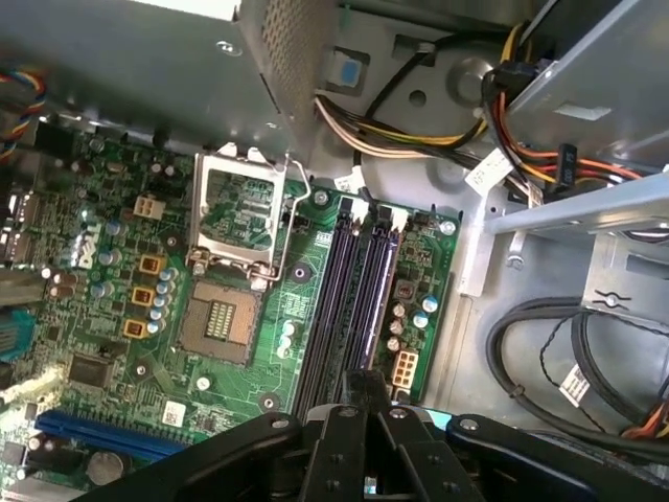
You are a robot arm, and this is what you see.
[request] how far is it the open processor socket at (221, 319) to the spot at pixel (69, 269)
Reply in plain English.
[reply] It comes to 9.3 cm.
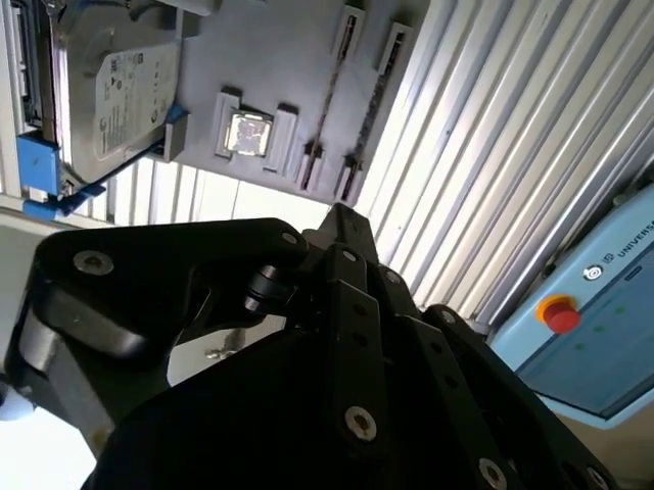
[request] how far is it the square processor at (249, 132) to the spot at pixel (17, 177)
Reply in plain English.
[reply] It comes to 23.2 cm.
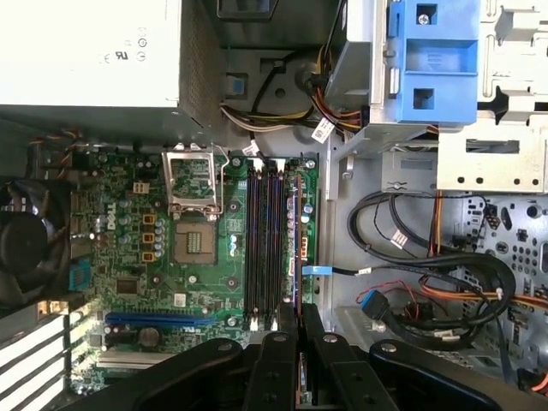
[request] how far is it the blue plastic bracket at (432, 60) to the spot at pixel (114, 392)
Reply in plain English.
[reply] It comes to 19.8 cm.
